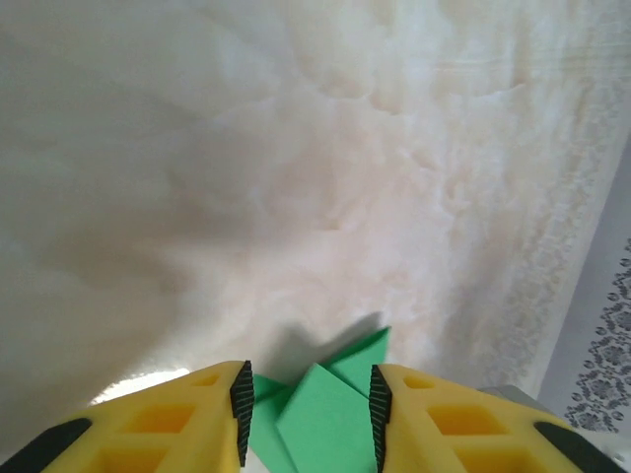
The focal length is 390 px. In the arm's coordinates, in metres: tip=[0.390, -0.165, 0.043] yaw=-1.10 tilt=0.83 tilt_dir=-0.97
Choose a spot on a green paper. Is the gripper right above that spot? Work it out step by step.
Green paper: pixel (325, 429)
Where the gripper would land: (236, 332)
Error right in the image: about 0.037 m
Error up in the image: about -0.064 m
Image right, in the arm's axes = (cos(yaw), sin(yaw)) = (cos(-1.10), sin(-1.10)) = (0.454, -0.891)
Image up, in the arm's axes = (-sin(yaw), cos(yaw)) = (0.891, 0.454)
Move = error right * image right + error up * image up = 0.037 * (0.454, -0.891) + (-0.064) * (0.891, 0.454) = (-0.040, -0.062) m
Goal = tip + move = (0.390, -0.165) + (-0.040, -0.062) = (0.350, -0.227) m
Distance to move = sqrt((-0.040)^2 + (-0.062)^2) = 0.074 m
Lined up (within 0.02 m)? 0.074 >= 0.02, so no
